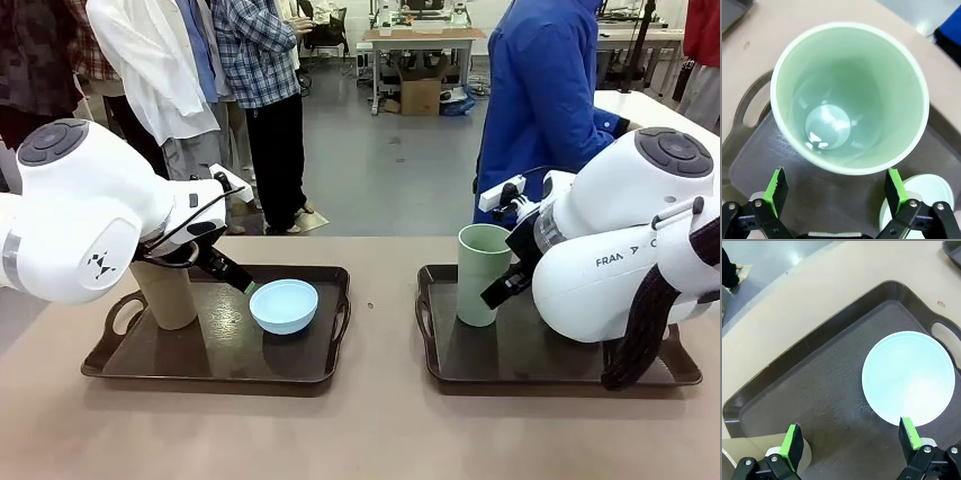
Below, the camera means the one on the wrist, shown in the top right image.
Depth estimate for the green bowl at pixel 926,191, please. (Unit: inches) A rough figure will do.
approx. 9 inches
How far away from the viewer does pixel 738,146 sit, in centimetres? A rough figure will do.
approx. 22 centimetres
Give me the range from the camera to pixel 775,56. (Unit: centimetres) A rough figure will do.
approx. 26 centimetres
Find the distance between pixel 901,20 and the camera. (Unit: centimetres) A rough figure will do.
approx. 31 centimetres
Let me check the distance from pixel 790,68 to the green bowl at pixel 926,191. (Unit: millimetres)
approx. 237 millimetres
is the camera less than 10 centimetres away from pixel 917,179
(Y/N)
N
